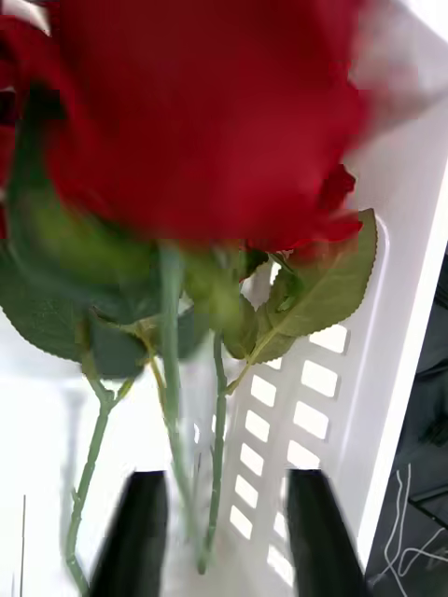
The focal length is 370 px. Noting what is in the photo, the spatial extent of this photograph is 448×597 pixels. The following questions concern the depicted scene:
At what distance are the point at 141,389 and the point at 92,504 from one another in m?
0.08

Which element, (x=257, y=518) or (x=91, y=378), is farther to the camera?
(x=257, y=518)

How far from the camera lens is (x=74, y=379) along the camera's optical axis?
0.20m

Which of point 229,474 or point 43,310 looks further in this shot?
point 229,474

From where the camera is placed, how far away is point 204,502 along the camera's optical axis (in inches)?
10.45

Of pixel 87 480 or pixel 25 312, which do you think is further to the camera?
pixel 87 480

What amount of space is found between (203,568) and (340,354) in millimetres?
207

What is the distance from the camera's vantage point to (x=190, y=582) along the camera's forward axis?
268 mm

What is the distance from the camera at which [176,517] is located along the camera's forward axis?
0.26 m

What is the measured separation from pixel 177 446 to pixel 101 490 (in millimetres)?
52

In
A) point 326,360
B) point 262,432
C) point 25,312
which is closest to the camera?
point 25,312

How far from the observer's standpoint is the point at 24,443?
0.631ft

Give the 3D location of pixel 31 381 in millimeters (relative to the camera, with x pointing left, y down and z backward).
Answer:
(97, 42, -187)

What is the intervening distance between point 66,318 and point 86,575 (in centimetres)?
17.4

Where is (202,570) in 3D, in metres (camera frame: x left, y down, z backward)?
(0.013, 0.205, -0.275)

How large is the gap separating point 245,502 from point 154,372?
11.3 cm

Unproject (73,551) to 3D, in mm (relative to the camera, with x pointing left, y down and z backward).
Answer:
(89, 153, -220)

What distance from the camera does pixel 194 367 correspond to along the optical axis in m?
0.23

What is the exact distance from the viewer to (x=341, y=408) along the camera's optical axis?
0.19 metres

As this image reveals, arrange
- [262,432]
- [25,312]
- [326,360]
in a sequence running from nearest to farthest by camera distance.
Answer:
1. [25,312]
2. [326,360]
3. [262,432]

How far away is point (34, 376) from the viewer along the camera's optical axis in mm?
188

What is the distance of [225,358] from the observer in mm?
245

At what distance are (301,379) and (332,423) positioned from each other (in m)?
0.03
